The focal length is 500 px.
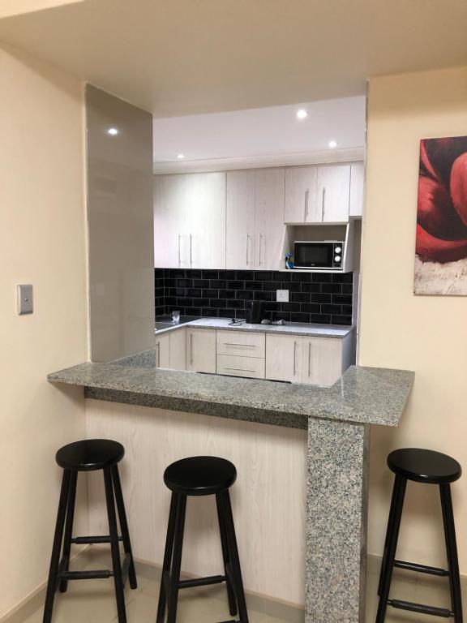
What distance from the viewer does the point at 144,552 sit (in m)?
2.32

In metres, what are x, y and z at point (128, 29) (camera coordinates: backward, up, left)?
(-1.73, 0.99, 0.37)

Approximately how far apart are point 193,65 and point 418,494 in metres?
2.11

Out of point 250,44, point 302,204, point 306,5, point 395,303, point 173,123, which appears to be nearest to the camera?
point 306,5

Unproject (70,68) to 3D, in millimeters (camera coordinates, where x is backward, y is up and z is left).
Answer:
(-2135, 1046, 701)

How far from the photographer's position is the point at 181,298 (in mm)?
5543

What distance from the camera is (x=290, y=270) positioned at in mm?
4605

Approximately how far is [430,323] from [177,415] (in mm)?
1174

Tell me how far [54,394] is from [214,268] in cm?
282

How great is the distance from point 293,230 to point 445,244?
9.04 feet

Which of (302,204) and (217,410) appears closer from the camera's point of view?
(217,410)

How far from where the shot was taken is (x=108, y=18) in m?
1.65

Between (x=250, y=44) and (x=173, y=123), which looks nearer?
(x=250, y=44)

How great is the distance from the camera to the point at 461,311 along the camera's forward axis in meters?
2.10

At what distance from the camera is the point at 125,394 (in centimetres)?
231

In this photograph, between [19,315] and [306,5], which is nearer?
[306,5]

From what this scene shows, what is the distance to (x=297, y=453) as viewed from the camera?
1980 millimetres

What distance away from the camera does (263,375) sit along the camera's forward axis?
4.61 m

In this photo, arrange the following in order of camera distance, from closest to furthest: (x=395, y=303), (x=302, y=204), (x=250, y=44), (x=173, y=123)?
(x=250, y=44)
(x=395, y=303)
(x=173, y=123)
(x=302, y=204)

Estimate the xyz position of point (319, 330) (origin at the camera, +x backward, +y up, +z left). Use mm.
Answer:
(-4520, -174, -788)

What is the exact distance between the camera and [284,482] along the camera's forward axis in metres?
2.02

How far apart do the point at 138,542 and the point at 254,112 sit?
2554 mm

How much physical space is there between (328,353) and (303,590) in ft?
8.20
